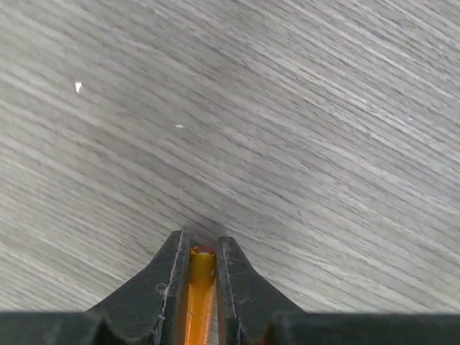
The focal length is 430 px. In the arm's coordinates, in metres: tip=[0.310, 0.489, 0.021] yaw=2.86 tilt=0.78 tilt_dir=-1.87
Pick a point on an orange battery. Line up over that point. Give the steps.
Orange battery: pixel (203, 258)
Spot straight below the gripper: (202, 241)
Offset right in the picture ≈ 0.001 m
Offset up in the picture ≈ -0.002 m
Picture right, in the arm's axes = (cos(yaw), sin(yaw)) = (cos(2.86), sin(2.86)) = (-0.961, 0.278)
Picture up, in the arm's axes = (-sin(yaw), cos(yaw)) = (-0.278, -0.961)
Move = offset right × picture right + offset up × picture up = 0.001 × (-0.961, 0.278) + (-0.002) × (-0.278, -0.961) = (0.000, 0.002) m
Goal = tip + move = (0.310, 0.489) + (0.000, 0.002) = (0.310, 0.491) m
Distance to move = √(0.000² + 0.002²) = 0.002 m
Already lined up (within 0.02 m)? 0.002 < 0.02, so yes
